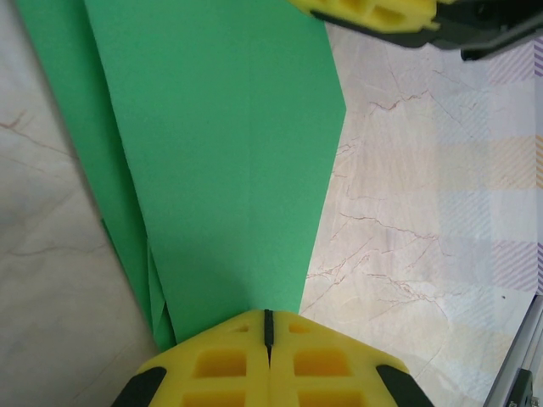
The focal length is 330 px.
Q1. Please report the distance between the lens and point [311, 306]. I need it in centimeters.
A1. Approximately 11.6 cm.

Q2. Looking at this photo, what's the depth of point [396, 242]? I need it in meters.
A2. Approximately 0.161 m.

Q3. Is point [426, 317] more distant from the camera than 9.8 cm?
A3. Yep.

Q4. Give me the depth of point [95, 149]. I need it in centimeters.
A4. Approximately 6.5 cm.

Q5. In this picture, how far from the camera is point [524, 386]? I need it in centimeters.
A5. Approximately 37.1 cm.

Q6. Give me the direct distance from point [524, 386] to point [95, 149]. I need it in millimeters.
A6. Approximately 495 mm.

